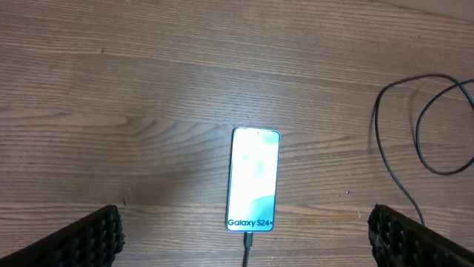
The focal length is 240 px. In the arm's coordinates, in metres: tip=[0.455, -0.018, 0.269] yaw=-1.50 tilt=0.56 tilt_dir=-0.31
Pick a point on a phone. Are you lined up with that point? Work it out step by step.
Phone: pixel (255, 142)
Where the gripper would land: (194, 167)
Offset right in the image: about 0.092 m
Offset up in the image: about 0.039 m
Image right, in the arm's axes = (cos(yaw), sin(yaw)) = (cos(-1.50), sin(-1.50)) = (0.071, -0.997)
Image up, in the arm's axes = (-sin(yaw), cos(yaw)) = (0.997, 0.071)
Move = offset right * image right + offset up * image up = 0.092 * (0.071, -0.997) + 0.039 * (0.997, 0.071) = (0.045, -0.089) m
Target = tip + move = (0.455, -0.018) + (0.045, -0.089) = (0.500, -0.107) m
Length of the move = sqrt(0.045^2 + (-0.089)^2) = 0.100 m
Lined up (within 0.02 m)? 0.100 >= 0.02, so no
